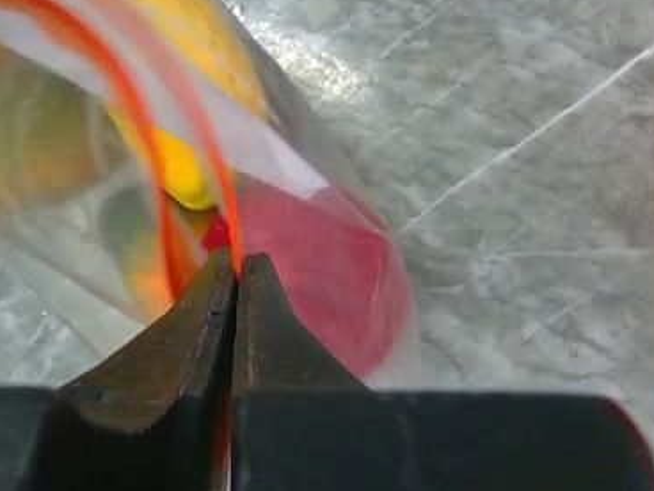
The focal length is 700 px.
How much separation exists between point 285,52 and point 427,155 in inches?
3.47

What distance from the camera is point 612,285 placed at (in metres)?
0.334

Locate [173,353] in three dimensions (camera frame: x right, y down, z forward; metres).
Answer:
(-0.020, 0.014, 0.091)

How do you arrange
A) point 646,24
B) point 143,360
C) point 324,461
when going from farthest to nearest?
point 646,24, point 143,360, point 324,461

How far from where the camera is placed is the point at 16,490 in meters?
0.033

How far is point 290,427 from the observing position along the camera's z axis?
3.3 centimetres

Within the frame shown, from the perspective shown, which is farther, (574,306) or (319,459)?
(574,306)

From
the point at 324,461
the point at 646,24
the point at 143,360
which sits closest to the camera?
the point at 324,461

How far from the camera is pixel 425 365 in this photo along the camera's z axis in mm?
346

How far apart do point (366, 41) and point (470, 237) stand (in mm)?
108

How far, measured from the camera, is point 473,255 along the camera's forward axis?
13.43 inches

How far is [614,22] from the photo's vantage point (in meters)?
0.328

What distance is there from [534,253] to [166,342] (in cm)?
27.0

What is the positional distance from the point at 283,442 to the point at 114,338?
35.1 centimetres

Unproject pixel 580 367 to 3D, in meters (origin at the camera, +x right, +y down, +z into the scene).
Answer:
(0.116, 0.055, 0.338)

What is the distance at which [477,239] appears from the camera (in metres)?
0.340

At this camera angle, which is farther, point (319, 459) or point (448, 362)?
point (448, 362)

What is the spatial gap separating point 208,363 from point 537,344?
277mm

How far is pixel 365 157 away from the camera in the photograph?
1.132 ft

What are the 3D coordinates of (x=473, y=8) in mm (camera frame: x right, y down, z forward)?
(71, -115, 336)

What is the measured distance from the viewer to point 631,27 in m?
0.328

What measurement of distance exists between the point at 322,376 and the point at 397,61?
0.916 ft

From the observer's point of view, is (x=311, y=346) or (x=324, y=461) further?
(x=311, y=346)
